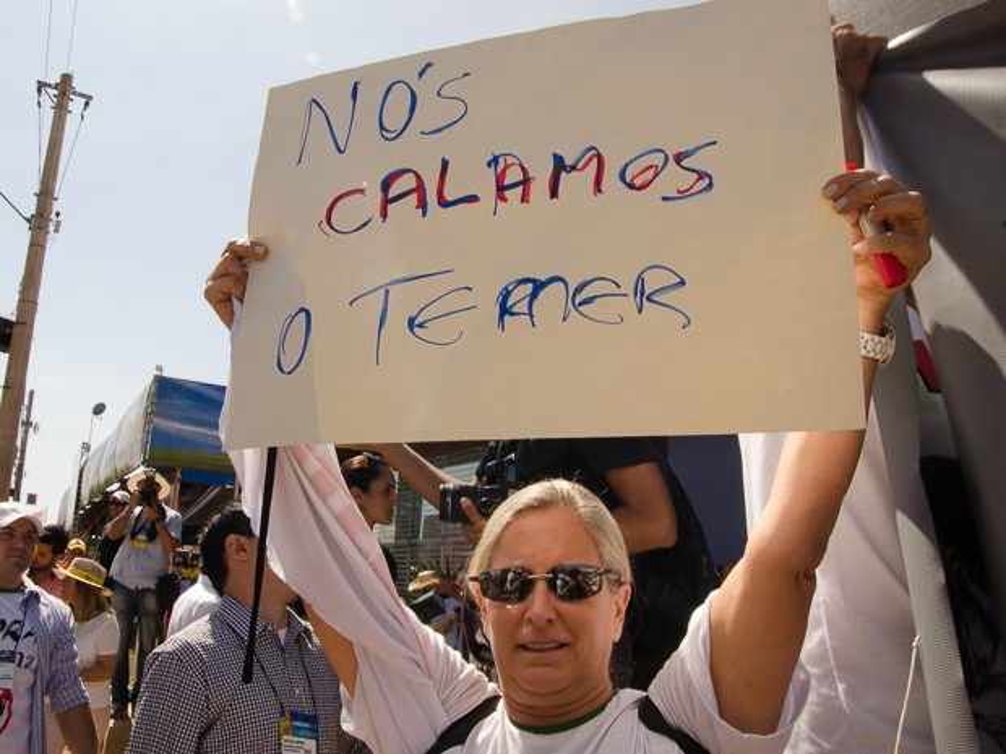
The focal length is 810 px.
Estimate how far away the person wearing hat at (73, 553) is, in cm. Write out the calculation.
Opposite edges: (79, 538), (64, 570)
Physical size ≈ 35.4 cm
Size in the image = √((79 − 64)² + (570 − 538)²) = 35 px
Depth = focal length × physical size / size in the image = 810 × 35.4 / 35 = 819.3 cm
